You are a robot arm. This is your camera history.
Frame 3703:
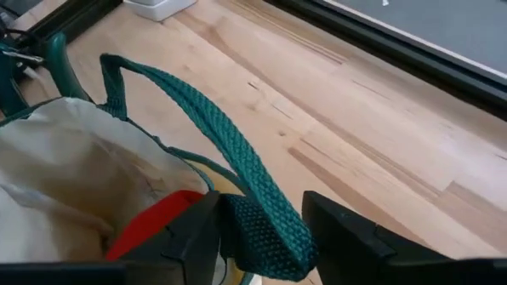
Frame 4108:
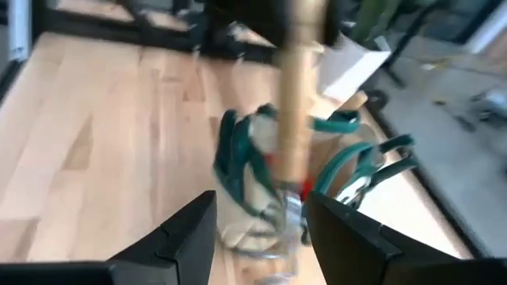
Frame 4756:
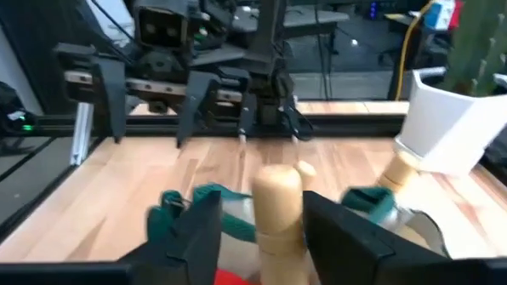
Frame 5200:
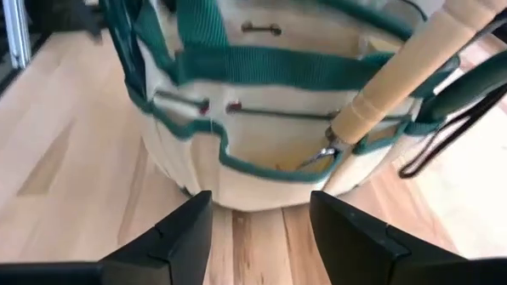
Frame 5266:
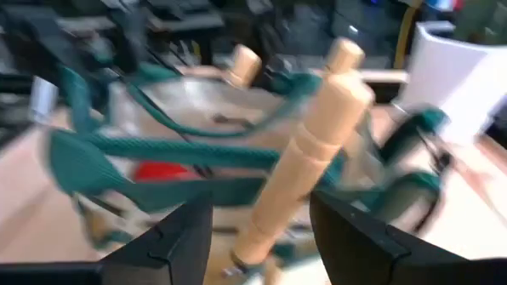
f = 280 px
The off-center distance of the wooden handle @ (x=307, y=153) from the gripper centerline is 0.5 in right.
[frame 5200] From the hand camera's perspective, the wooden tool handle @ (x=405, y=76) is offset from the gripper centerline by 1.8 in up.
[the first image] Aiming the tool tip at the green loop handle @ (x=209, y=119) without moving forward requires 0.8 in left and 1.3 in up.
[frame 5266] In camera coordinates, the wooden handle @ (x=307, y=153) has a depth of 3.7 in.
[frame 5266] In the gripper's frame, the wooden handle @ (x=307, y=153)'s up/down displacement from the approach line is 0.9 in up.
